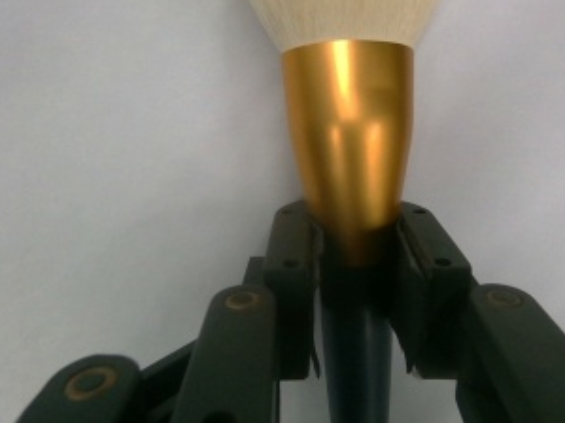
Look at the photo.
| deeper of point [19, 76] and point [301, 291] | point [19, 76] |
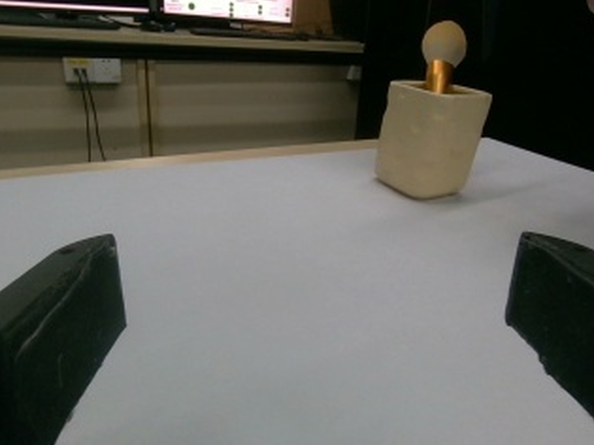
| deeper of point [251, 197] and point [574, 202] | point [574, 202] |
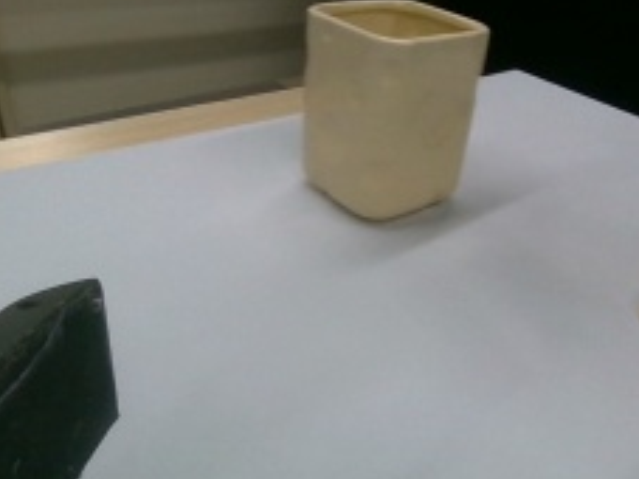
| deeper of point [46, 88] and point [57, 280] | point [46, 88] |
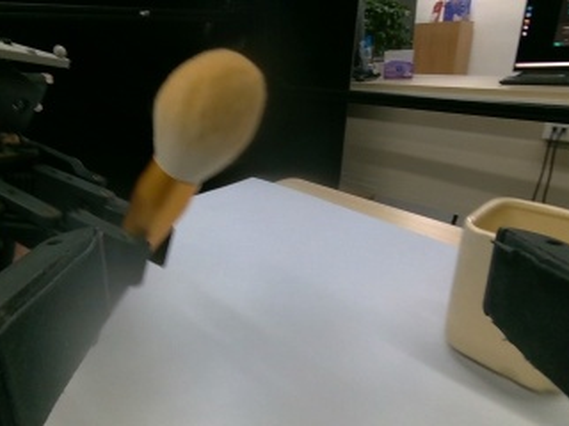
| deeper of point [463, 263] and point [521, 325] | point [463, 263] |
